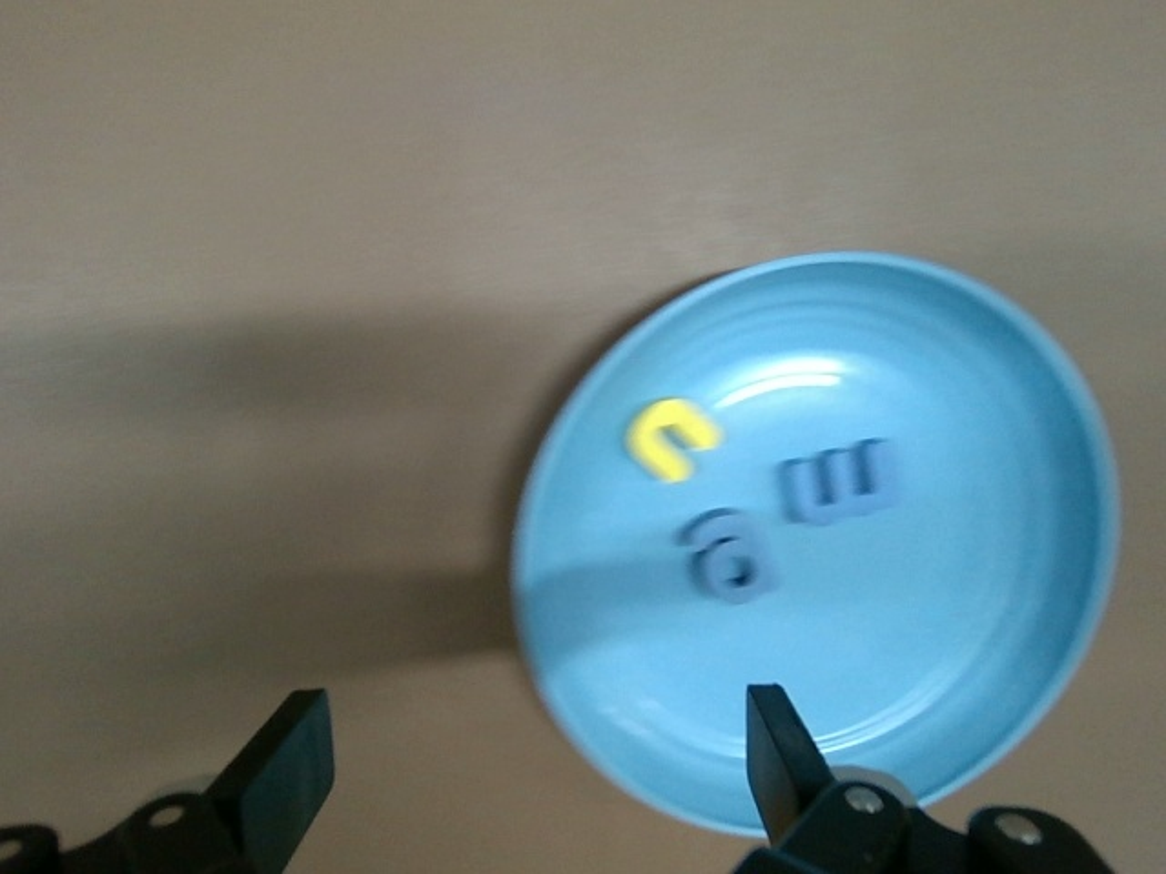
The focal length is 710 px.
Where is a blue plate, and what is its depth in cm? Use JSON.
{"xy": [984, 727], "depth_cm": 24.8}
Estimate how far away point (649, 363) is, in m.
0.21
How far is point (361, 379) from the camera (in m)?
0.23
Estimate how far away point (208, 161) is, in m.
0.21
